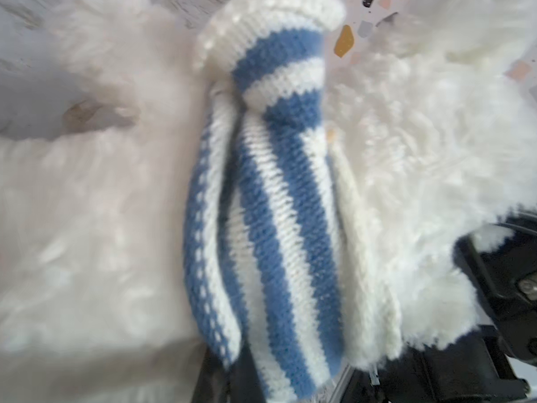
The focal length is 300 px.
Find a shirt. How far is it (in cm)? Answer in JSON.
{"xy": [277, 197], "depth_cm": 8.0}
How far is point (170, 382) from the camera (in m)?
0.091
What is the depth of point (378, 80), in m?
0.103
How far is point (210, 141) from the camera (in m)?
0.081
